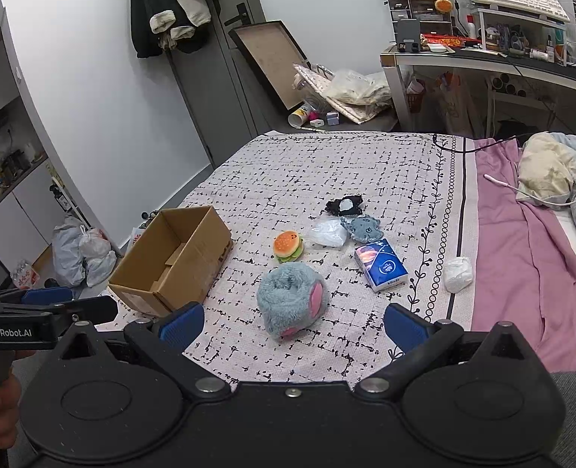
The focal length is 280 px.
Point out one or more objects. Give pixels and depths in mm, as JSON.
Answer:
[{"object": "blue plush", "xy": [291, 302], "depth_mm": 327}]

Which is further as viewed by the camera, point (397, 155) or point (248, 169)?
point (248, 169)

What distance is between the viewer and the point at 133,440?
0.03m

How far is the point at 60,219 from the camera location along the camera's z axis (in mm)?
1506

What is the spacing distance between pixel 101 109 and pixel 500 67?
5.675 ft

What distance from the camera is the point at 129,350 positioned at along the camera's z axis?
74 mm

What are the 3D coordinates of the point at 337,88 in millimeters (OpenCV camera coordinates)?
(173, -519, 902)

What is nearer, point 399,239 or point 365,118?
point 399,239

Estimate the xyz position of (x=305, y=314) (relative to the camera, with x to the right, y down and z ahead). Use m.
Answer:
(0.021, 0.096, 0.328)

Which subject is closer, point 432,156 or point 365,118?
point 432,156

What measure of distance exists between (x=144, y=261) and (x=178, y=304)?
0.562 ft

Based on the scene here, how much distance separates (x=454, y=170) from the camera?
1.695 ft

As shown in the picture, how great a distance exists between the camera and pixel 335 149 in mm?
720

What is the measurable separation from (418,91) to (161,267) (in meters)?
0.92

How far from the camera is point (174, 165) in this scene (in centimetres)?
169.6

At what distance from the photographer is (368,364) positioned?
0.31 m

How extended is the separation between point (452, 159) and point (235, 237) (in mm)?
513

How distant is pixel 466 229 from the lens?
0.40 m
